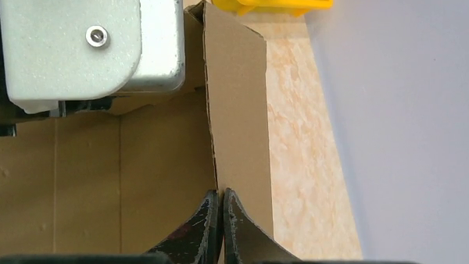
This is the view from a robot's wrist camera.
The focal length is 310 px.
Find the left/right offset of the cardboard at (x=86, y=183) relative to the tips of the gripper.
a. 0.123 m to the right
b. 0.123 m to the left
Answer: b. 0.123 m to the left
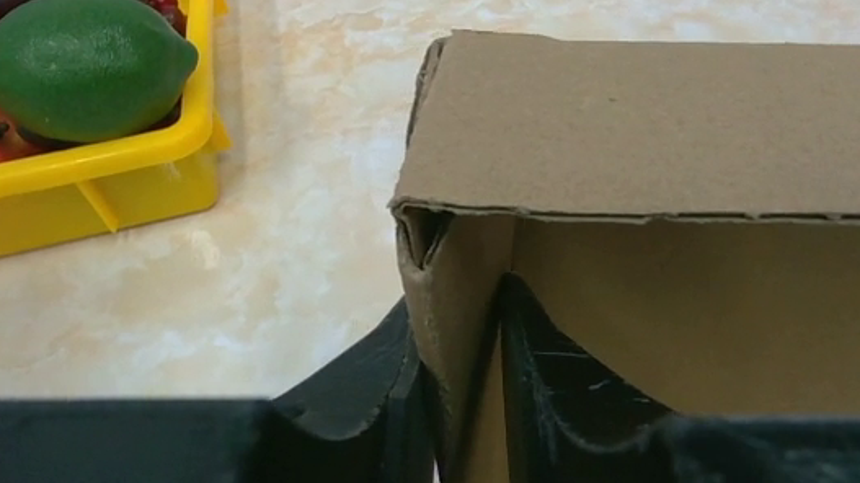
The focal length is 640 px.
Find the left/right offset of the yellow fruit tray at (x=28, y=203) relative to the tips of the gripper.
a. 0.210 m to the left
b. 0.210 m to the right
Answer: a. 0.210 m to the left
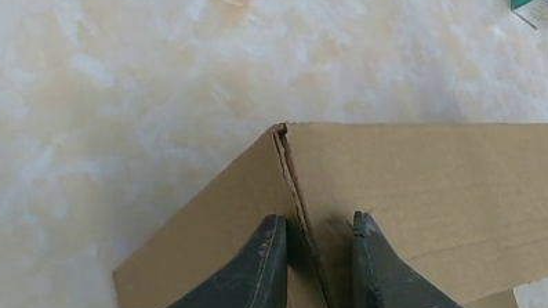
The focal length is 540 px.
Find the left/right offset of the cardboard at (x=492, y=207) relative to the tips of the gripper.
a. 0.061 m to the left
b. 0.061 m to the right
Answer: b. 0.061 m to the right
